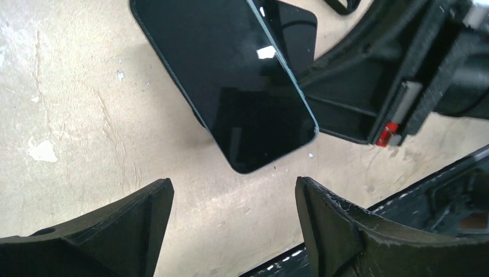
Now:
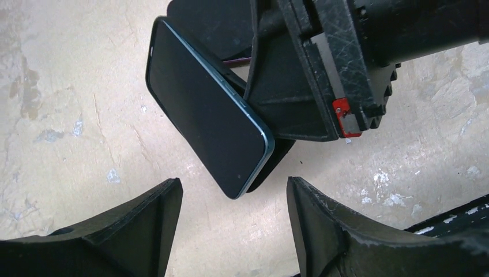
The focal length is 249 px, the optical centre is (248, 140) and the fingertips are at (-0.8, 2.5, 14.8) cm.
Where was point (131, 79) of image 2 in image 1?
[109, 34]
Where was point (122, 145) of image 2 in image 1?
[73, 112]
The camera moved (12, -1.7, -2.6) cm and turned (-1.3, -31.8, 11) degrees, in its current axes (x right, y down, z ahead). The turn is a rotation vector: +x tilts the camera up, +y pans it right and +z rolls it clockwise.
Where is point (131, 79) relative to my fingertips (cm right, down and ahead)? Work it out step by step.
Match in image 1: (109, 34)
Lens distortion: small
Without the rotation = (109, 34) rotated by (1.3, 31.8, -11) degrees = (243, 55)
Shift in x = 243 - 131 = 112 px
Pixels from centre = 243 - 248 = -5 px
Depth = (focal length * move right - pixels from centre * move ahead) / shift = (249 * 12 - (-5) * (-2.6)) / 112 = (2988 - 13) / 112 = 2975 / 112 = 26.6 cm
Right of the camera = (x - centre x) * depth / focal length = (131 - 248) * 26.6 / 249 = -12.5 cm
Down from the camera = (y - centre y) * depth / focal length = (79 - 140) * 26.6 / 249 = -6.5 cm
From the fingertips = (right, down, depth) - fingertips = (-12.5, -6.5, 26.6) - (-0.8, 2.5, 14.8) = (-11.7, -9.0, 11.8) cm
If I closed now, would that point be between the fingertips? no
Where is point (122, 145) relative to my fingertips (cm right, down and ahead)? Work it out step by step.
Match in image 1: (73, 112)
Lens distortion: small
Without the rotation = (73, 112) rotated by (1.3, 31.8, -11) degrees = (231, 128)
Shift in x = 231 - 122 = 109 px
Pixels from centre = 231 - 248 = -17 px
Depth = (focal length * move right - pixels from centre * move ahead) / shift = (249 * 12 - (-17) * (-2.6)) / 109 = (2988 - 44.2) / 109 = 2943.8 / 109 = 27.0 cm
Right of the camera = (x - centre x) * depth / focal length = (122 - 248) * 27.0 / 249 = -13.7 cm
Down from the camera = (y - centre y) * depth / focal length = (145 - 140) * 27.0 / 249 = 0.5 cm
From the fingertips = (right, down, depth) - fingertips = (-13.7, 0.5, 27.0) - (-0.8, 2.5, 14.8) = (-12.9, -2.0, 12.2) cm
If I closed now, would that point be between the fingertips? no
